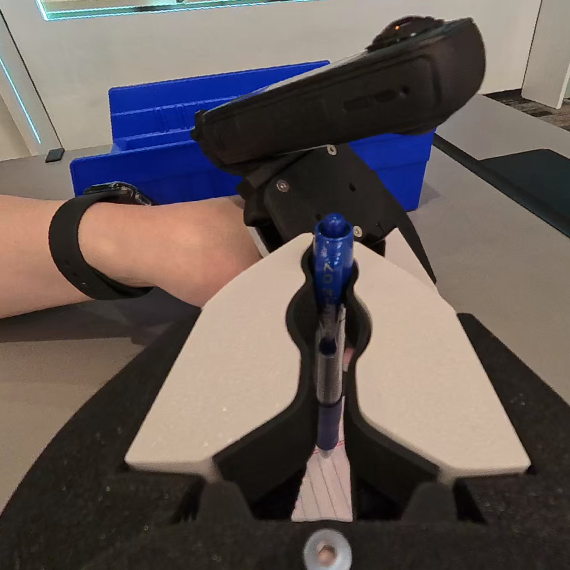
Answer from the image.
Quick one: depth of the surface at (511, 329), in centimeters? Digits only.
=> 24.5
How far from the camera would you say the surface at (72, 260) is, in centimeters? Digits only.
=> 23.0
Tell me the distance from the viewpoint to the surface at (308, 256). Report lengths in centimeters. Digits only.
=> 11.4
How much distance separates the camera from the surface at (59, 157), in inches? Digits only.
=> 23.2
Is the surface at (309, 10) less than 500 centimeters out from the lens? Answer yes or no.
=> Yes
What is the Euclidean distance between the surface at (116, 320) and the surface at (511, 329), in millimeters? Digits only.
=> 271
